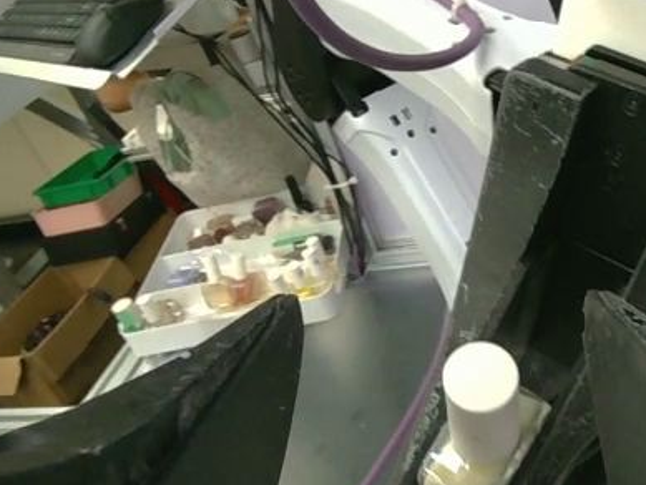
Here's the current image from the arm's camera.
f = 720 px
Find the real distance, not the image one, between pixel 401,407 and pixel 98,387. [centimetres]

39.5

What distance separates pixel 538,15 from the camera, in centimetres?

67.9

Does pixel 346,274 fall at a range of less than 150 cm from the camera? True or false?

True.

